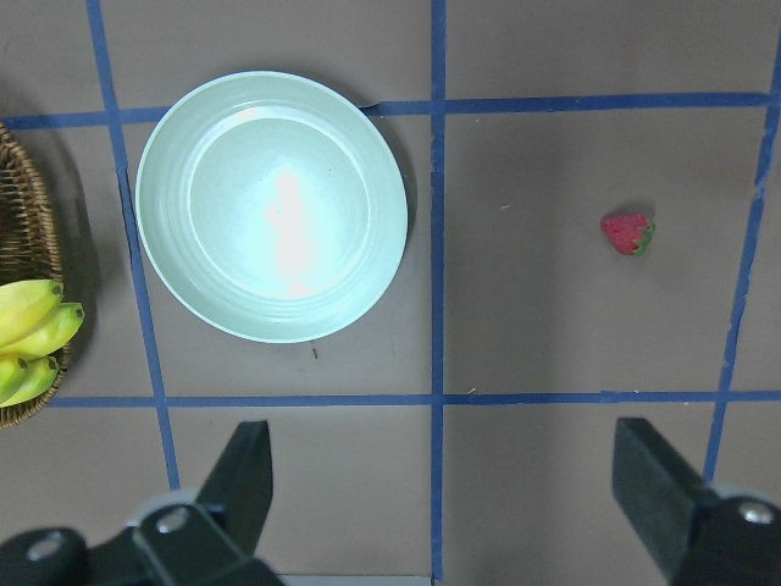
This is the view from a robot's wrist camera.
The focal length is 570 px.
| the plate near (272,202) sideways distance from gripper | 113 millimetres to the left. |
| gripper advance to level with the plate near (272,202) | 282 millimetres. |
